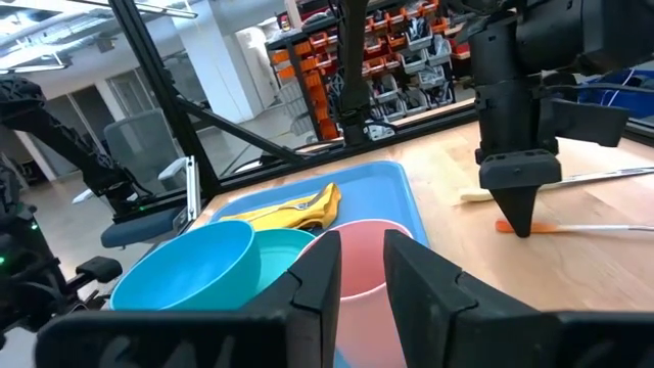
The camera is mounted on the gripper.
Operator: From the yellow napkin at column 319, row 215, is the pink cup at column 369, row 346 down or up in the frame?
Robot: Down
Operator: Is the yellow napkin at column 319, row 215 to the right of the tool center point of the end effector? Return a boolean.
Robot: False
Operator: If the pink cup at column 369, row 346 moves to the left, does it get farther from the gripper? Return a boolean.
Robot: False
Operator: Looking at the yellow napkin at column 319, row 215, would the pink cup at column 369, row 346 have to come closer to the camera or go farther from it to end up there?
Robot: Farther
